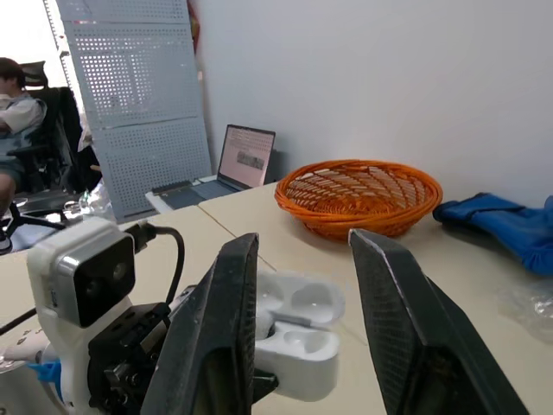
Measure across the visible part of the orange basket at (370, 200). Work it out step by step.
True size ≈ 26.4 cm
Opposite edges: (276, 200), (441, 200)
Size in the image = 441 - 276 = 165 px
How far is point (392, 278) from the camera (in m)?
0.070
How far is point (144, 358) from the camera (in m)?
0.177
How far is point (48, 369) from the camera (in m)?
0.192
